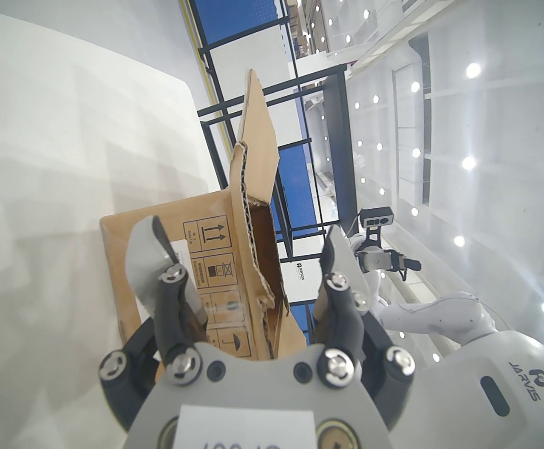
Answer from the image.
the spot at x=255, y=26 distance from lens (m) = 2.347
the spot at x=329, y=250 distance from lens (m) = 0.116
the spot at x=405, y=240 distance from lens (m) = 5.161
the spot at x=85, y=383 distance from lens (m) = 0.168
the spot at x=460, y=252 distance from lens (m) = 4.027
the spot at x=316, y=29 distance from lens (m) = 3.971
